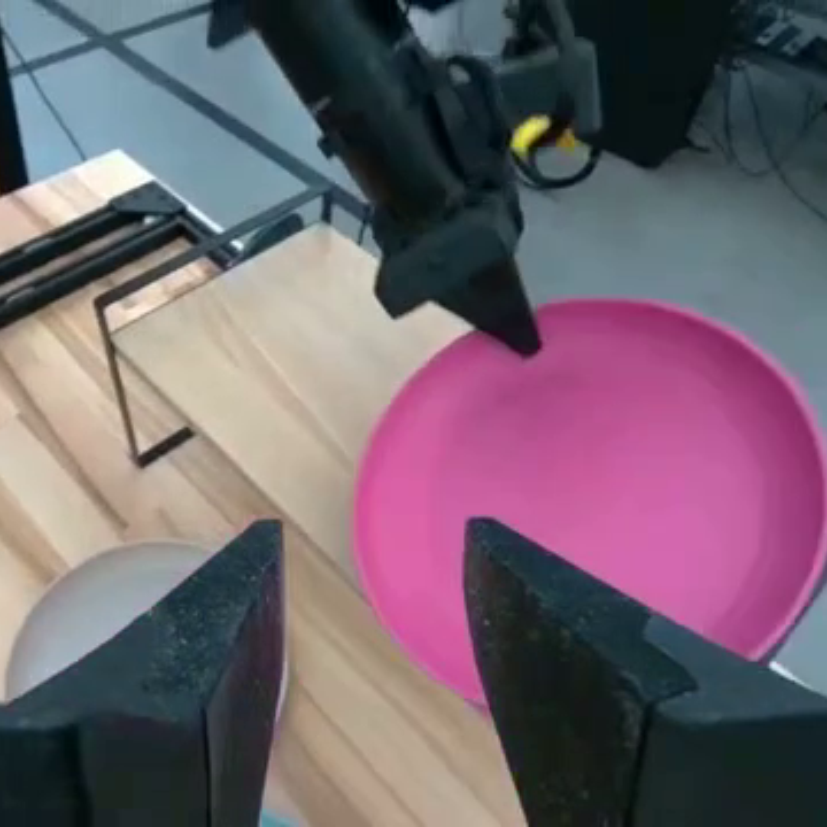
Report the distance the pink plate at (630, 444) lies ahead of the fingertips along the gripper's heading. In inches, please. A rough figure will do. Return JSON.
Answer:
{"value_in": 10}
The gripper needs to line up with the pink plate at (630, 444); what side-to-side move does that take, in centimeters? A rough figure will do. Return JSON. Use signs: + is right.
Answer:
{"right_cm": 15}
